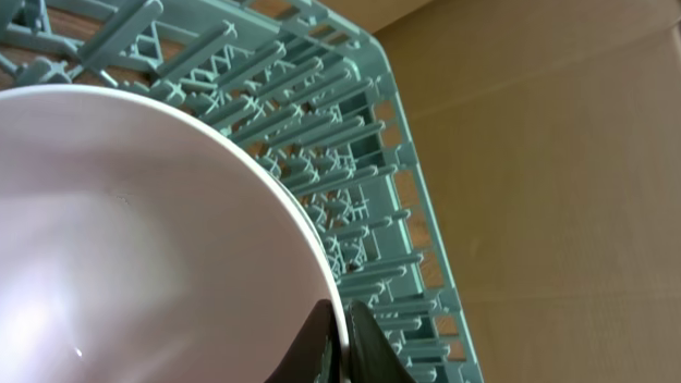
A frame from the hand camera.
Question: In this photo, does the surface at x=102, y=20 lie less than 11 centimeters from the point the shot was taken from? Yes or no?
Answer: No

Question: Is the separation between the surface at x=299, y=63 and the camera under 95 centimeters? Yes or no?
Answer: Yes

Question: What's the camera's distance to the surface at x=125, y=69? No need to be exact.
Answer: Roughly 25 centimeters

